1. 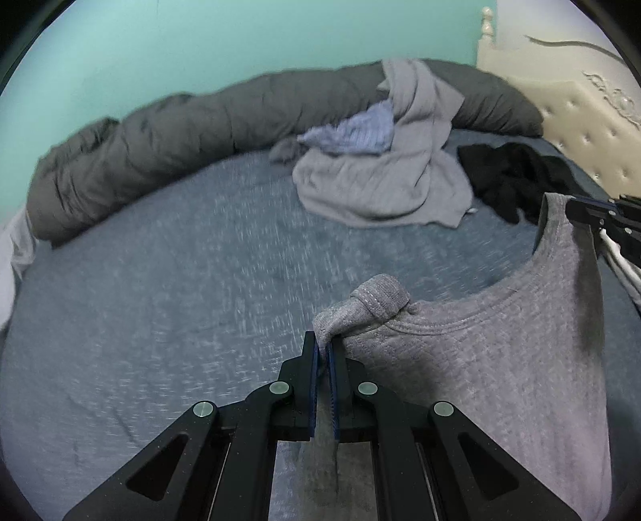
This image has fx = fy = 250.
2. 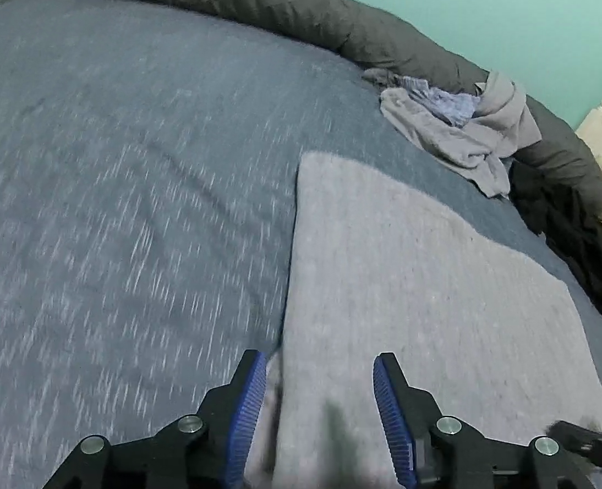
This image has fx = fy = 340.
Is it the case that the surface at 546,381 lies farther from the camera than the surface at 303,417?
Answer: yes
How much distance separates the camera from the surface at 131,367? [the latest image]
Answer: The camera is 156 millimetres from the surface at 131,367.
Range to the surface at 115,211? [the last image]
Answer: Estimated at 213 millimetres.
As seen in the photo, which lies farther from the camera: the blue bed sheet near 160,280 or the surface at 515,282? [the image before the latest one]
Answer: That's the blue bed sheet near 160,280.
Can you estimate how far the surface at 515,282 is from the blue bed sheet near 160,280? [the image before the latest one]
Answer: ~423 millimetres
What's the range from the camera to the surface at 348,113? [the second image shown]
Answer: About 506 millimetres from the camera.
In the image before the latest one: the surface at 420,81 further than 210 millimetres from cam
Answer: yes
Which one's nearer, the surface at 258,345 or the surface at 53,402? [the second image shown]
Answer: Pretty sure it's the surface at 53,402.
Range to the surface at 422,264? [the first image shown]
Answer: Estimated at 315 millimetres.
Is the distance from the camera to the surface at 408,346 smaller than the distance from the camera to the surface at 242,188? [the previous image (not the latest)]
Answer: yes
